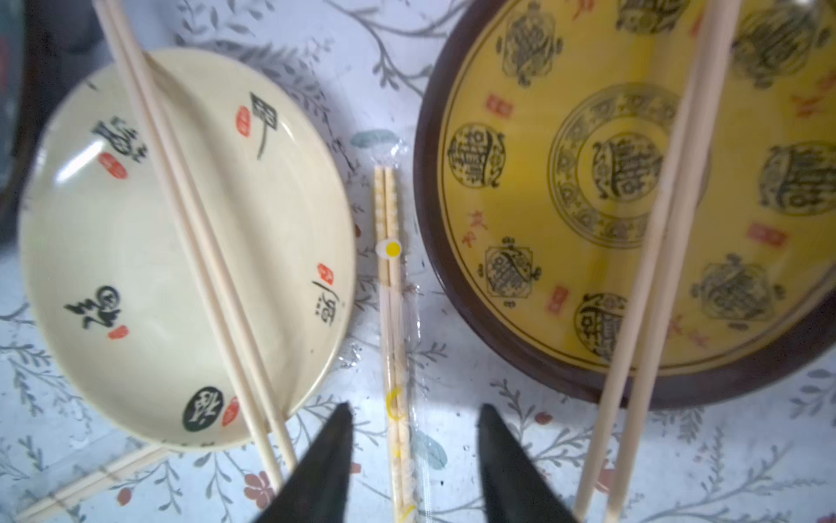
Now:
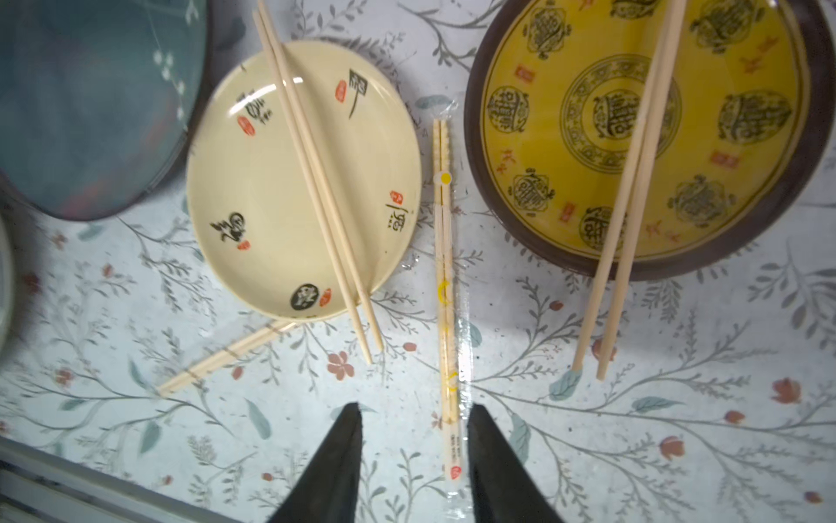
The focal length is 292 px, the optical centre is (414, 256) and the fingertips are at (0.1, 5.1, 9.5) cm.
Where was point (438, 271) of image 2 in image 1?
[386, 374]
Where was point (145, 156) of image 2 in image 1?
out of view
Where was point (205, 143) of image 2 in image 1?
[47, 192]
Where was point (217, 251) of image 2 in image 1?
[74, 345]
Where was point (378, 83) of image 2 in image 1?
[288, 112]
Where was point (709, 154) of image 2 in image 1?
[746, 227]
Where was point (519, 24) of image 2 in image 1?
[490, 35]
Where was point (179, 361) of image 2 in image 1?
[43, 481]
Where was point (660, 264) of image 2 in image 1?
[685, 380]
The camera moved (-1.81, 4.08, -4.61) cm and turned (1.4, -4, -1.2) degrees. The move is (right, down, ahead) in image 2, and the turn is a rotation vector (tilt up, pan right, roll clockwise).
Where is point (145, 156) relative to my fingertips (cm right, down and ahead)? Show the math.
In image 1: out of view, so can't triangulate
Depth ≈ 19.7 cm
Right of the camera ≈ -18.2 cm
Down from the camera ≈ -6.3 cm
Offset = (right, down, depth) - fingertips = (-18.2, -6.3, 19.7) - (0.1, 5.1, 9.5) = (-18.3, -11.4, 10.2) cm
Between the fingers? no
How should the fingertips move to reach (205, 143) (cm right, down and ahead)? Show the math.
In image 1: (47, 192)
Lens distortion: small
Corrected for the turn = (47, 192) rotated by (-1.4, 4, 1.2) degrees = (98, 197)
Parallax in x = 98 - 205 = -107 px
Pixels from centre = 98 - 414 = -316 px
Depth = (focal length · move right - pixels from centre · move ahead) / parallax = (292 · (-1.81) - (-316) · (-4.61)) / (-107) = (-528.52 - 1456.76) / (-107) = -1985.28 / (-107) = 18.6 cm
Right of the camera ≈ -13.3 cm
Down from the camera ≈ -6.7 cm
Offset = (right, down, depth) - fingertips = (-13.3, -6.7, 18.6) - (0.1, 5.1, 9.5) = (-13.4, -11.8, 9.1) cm
Between the fingers? no
